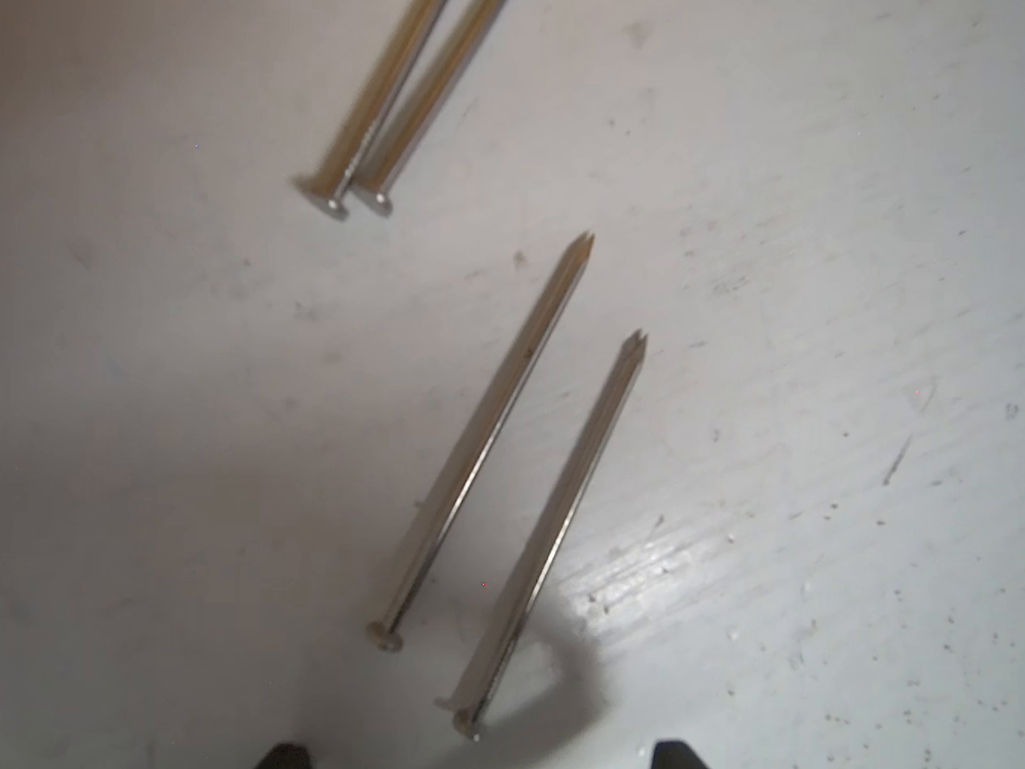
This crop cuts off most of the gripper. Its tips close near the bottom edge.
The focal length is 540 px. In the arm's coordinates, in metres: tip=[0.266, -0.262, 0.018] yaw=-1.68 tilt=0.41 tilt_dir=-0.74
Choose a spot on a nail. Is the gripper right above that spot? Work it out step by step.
Nail: pixel (436, 516)
Going straight down, the gripper lands at: (474, 733)
Gap right in the image ≈ -0.006 m
Gap up in the image ≈ 0.041 m
Image right, in the arm's axes = (cos(yaw), sin(yaw)) = (cos(-1.68), sin(-1.68)) = (-0.109, -0.994)
Image up, in the arm's axes = (-sin(yaw), cos(yaw)) = (0.994, -0.109)
Move = gap right × image right + gap up × image up = -0.006 × (-0.109, -0.994) + 0.041 × (0.994, -0.109) = (0.041, 0.001) m
Target = tip + move = (0.266, -0.262) + (0.041, 0.001) = (0.307, -0.261) m
Length of the move = √(0.041² + 0.001²) = 0.041 m
Lined up (within 0.02 m)? 0.041 ≥ 0.02, so no
